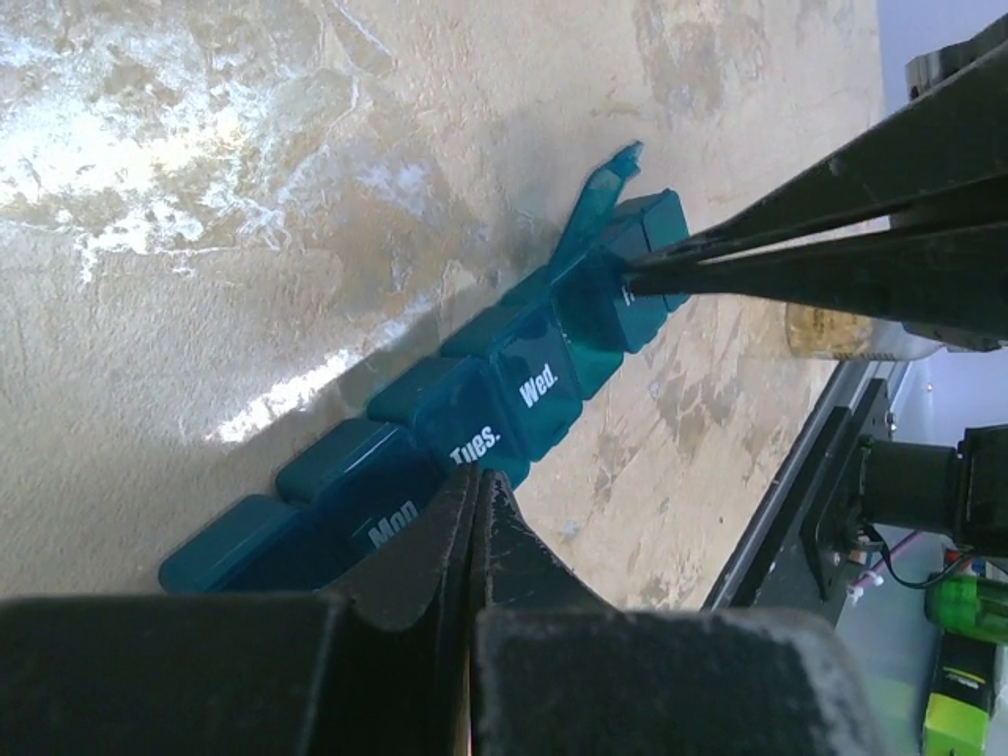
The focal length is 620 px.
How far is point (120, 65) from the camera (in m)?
0.115
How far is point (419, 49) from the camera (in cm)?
16.5
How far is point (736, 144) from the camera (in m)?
0.313
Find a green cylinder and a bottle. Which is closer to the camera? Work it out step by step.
Green cylinder: at (967, 605), depth ≈ 70.3 cm
Bottle: at (821, 334), depth ≈ 36.4 cm
Compare the depths: 36.4 < 70.3
Closer to the camera: bottle
